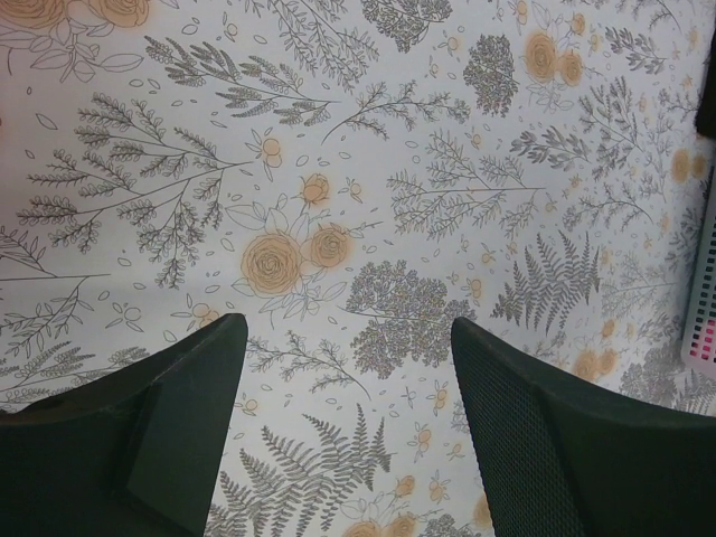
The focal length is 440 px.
> Is the distance from the camera to point (91, 114) greater than the distance to point (619, 102)? Reply YES or NO.
NO.
> What's the distance from my viewpoint to point (484, 338) in cm?
11.7
> I'd like the distance from the camera to point (547, 368). In cm, please.
9.7
> What is the depth value of point (371, 452) in cm?
33.8
> Point (327, 481) closer than 70 centimetres to the lens? Reply YES or NO.
YES.
> I want to know how far point (241, 480) is from point (371, 452). In cm, please.
10.2
> what is distance of point (241, 480) to the camera
In cm, please.
28.7
